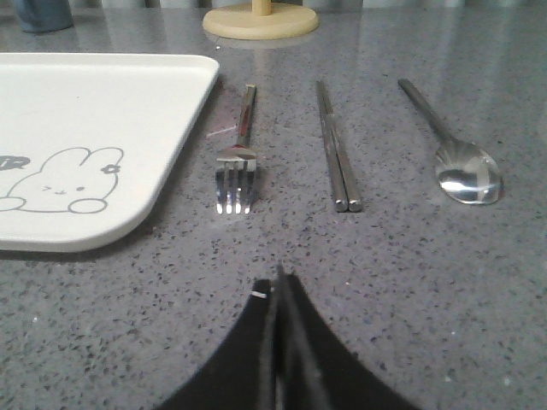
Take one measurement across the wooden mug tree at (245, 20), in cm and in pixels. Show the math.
Actual span ≈ 14.4 cm
Edge pixels: (203, 20), (318, 20)
Span in the image = 318 - 203 = 115 px
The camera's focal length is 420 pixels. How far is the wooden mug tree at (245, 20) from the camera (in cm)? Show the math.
Distance from the camera = focal length × actual span / span in the image = 420 × 14.4 / 115 = 52.6 cm
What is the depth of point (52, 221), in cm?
22.0
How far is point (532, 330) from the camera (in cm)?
16.2
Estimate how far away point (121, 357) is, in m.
0.156
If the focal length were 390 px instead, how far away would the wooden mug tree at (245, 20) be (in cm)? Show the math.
Distance from the camera = focal length × actual span / span in the image = 390 × 14.4 / 115 = 48.8 cm
